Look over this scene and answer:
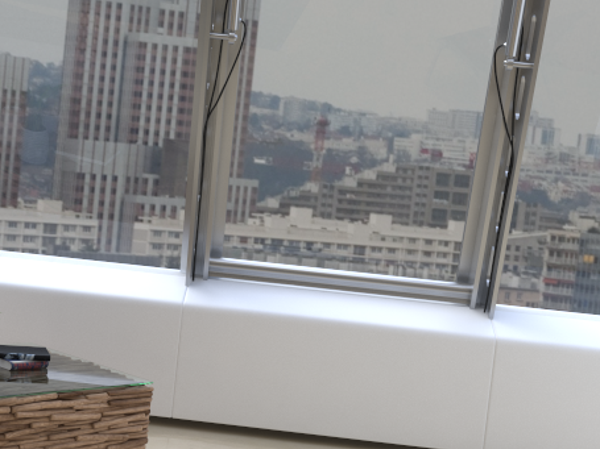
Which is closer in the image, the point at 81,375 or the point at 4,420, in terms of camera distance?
the point at 4,420

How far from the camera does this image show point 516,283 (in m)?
6.27

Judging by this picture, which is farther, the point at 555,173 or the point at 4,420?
the point at 555,173

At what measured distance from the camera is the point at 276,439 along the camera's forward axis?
5.85 meters

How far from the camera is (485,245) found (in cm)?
616

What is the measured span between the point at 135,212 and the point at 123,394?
166cm

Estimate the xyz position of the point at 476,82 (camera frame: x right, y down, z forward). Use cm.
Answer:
(87, -71, 591)

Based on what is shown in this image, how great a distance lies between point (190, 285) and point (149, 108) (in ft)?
3.06

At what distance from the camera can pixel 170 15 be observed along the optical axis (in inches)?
229

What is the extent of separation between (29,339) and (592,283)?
9.61 ft

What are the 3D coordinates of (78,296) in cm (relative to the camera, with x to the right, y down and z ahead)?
(-110, 36, 576)

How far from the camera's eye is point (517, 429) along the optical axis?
19.1ft

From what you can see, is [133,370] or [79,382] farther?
[133,370]

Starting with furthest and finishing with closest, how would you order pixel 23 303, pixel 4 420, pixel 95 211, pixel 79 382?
1. pixel 95 211
2. pixel 23 303
3. pixel 79 382
4. pixel 4 420

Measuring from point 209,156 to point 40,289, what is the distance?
3.61 feet

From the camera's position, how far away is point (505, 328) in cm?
591

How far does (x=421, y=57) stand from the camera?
587 centimetres

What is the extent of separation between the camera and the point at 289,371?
5.79m

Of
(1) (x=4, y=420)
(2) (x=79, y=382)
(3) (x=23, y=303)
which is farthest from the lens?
(3) (x=23, y=303)

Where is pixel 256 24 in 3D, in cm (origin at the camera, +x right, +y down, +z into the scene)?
(-22, -100, 583)

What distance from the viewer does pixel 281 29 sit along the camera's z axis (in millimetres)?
5833

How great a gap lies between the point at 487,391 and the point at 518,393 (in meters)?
0.15

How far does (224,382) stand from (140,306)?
0.56 meters
